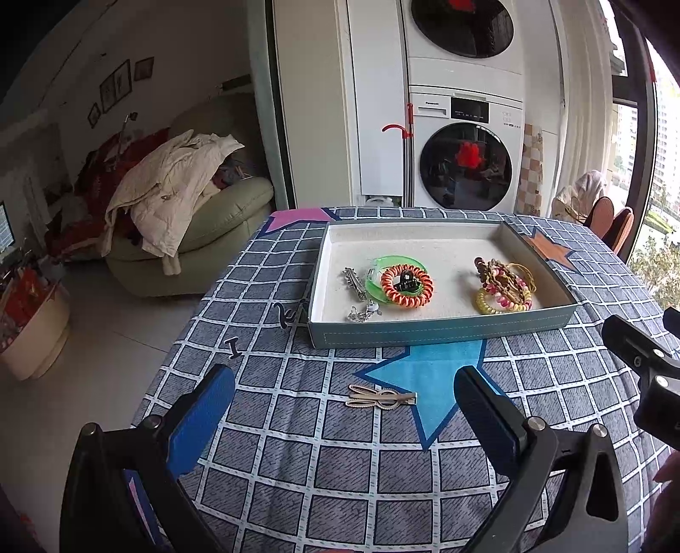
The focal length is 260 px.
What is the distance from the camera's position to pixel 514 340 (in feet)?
0.732

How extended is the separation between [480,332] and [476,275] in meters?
0.109

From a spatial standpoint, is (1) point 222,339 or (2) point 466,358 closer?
(2) point 466,358

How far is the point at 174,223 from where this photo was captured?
0.810 m

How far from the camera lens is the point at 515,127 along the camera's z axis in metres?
0.899

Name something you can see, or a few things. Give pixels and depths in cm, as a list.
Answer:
- pale gold bow-shaped hair clip (382, 397): 19.4 cm
- checked tabletop (323, 468): 15.4 cm

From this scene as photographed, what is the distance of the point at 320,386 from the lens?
208 millimetres

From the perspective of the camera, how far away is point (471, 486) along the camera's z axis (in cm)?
12.7

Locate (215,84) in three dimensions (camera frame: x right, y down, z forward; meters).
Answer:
(-0.999, -1.612, 1.392)

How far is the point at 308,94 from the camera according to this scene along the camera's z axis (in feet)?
2.671

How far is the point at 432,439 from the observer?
0.163 m

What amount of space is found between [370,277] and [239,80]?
205.4 cm

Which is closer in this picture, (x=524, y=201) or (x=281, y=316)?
(x=281, y=316)

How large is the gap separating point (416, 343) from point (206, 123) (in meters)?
1.598

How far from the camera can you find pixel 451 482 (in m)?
0.133

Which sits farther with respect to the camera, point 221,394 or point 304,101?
point 304,101

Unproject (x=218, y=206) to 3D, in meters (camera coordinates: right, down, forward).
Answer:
(-0.466, -0.319, 0.870)

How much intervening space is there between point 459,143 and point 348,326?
4.054 feet
